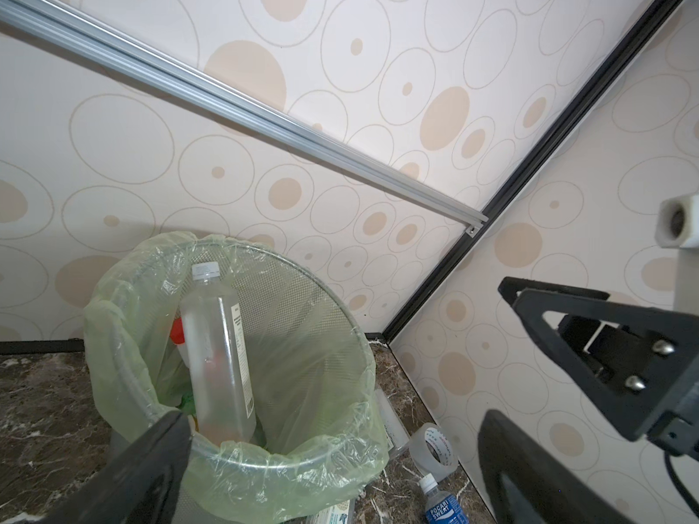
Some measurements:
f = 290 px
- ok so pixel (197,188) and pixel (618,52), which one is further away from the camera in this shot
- Pixel (618,52) lies farther out.
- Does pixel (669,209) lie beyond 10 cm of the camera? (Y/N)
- Y
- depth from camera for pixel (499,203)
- 77.2 cm from the camera.
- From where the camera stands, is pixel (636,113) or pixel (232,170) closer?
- Pixel (232,170) is closer.
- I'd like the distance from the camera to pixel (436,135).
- It's roughly 55.9 cm from the lens.
